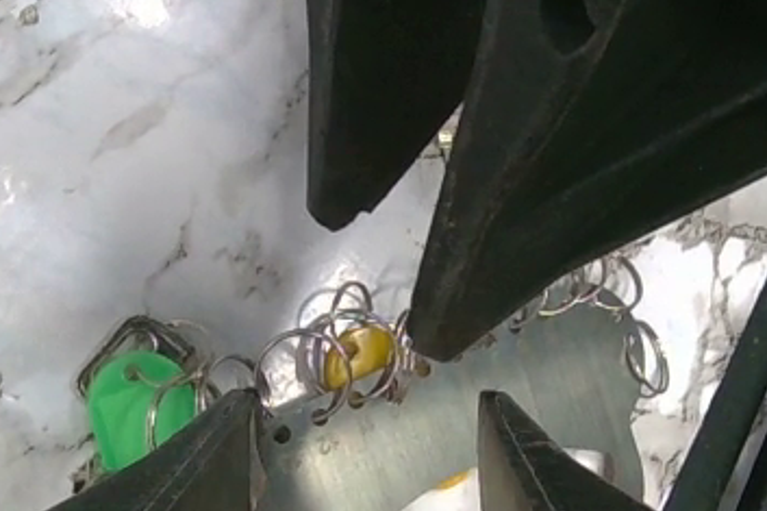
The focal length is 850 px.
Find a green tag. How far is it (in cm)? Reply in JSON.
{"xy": [124, 390], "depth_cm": 17.9}
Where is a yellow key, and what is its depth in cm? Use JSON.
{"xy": [366, 346], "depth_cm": 21.1}
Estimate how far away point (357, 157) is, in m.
0.164
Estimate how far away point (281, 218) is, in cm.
20.7
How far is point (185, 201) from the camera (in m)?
0.196
